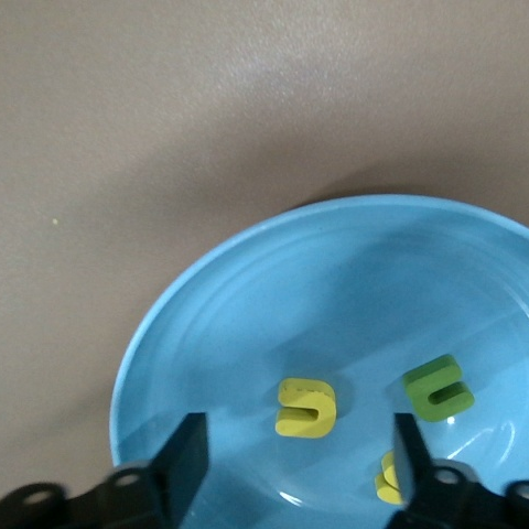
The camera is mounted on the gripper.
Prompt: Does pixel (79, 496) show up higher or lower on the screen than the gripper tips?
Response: Lower.

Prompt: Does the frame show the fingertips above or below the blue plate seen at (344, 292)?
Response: Below.

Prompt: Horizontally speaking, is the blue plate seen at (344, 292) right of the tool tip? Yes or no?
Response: Yes.

